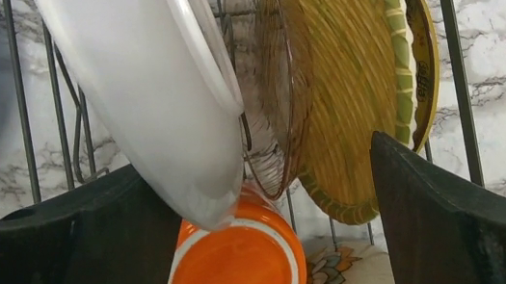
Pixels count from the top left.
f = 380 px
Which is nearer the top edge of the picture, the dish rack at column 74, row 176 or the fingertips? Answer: The fingertips.
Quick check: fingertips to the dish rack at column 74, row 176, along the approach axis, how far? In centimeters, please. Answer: Approx. 4.8 cm.
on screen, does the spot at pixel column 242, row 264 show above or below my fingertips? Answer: Below.
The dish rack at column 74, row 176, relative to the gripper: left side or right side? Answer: Left!
